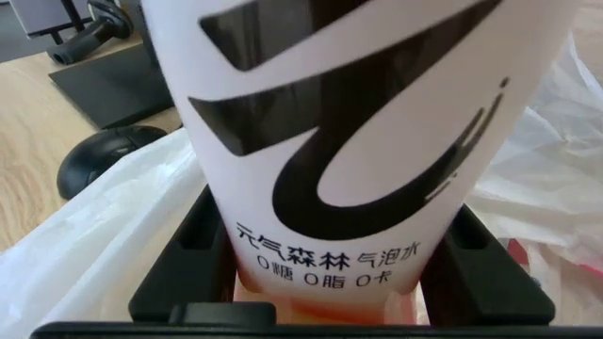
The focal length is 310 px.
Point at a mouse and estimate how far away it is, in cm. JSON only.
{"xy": [114, 142], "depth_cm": 22.9}
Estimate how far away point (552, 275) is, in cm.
13.6
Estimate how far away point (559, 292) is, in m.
0.13
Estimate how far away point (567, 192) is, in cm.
13.4
